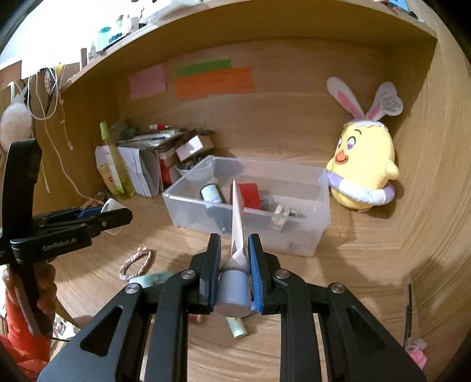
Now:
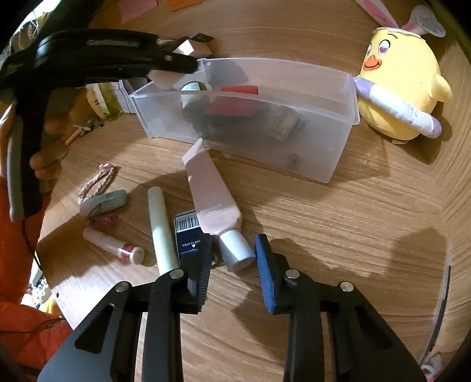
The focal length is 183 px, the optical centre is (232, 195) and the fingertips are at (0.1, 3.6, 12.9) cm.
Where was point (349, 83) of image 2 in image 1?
[324, 180]
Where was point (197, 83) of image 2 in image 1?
[214, 186]
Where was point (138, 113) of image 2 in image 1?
[167, 206]
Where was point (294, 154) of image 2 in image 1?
[290, 242]
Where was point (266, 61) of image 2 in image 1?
[263, 162]
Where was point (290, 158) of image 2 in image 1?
[288, 244]
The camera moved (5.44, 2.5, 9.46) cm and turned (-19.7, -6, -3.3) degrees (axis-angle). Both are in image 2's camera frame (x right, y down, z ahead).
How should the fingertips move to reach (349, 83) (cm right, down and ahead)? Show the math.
In image 1: (324, 180)
Lens distortion: too large to triangulate
Depth by eye: about 16.5 cm
Right of the camera: about 15.1 cm
Down from the camera: about -14.4 cm
Offset = (right, down, depth) - fingertips = (15.1, -14.4, 16.5) - (0.1, 3.6, 12.9) = (15.0, -18.0, 3.6) cm
Between the fingers? no
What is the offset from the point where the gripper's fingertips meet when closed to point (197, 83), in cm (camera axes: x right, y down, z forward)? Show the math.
In image 1: (214, 186)
Lens distortion: too large to triangulate
Depth by eye: about 21.6 cm
Right of the camera: about -4.8 cm
Down from the camera: about -15.5 cm
Offset = (right, down, depth) - fingertips = (-4.8, -15.5, 21.6) - (0.1, 3.6, 12.9) = (-4.9, -19.1, 8.7) cm
Between the fingers? no
